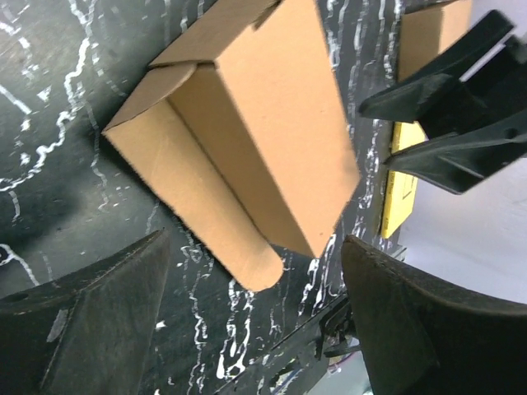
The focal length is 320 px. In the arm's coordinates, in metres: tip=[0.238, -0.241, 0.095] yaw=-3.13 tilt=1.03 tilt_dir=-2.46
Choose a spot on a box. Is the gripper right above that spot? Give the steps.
Box: pixel (279, 123)
Spot straight below the gripper: (152, 206)
Error right in the picture ≈ 0.053 m
Error up in the picture ≈ 0.048 m
Picture right, in the arm's axes = (cos(yaw), sin(yaw)) = (cos(-3.13), sin(-3.13)) = (-1.000, -0.012)
Picture up, in the arm's axes = (-sin(yaw), cos(yaw)) = (0.012, -1.000)
Move = error right * picture right + error up * picture up = 0.053 * (-1.000, -0.012) + 0.048 * (0.012, -1.000) = (-0.052, -0.049) m
New position = tip + move = (0.238, -0.241) + (-0.052, -0.049) = (0.186, -0.290) m
Distance to move = sqrt((-0.052)^2 + (-0.049)^2) = 0.071 m
Lined up (within 0.02 m)? 0.071 >= 0.02, so no
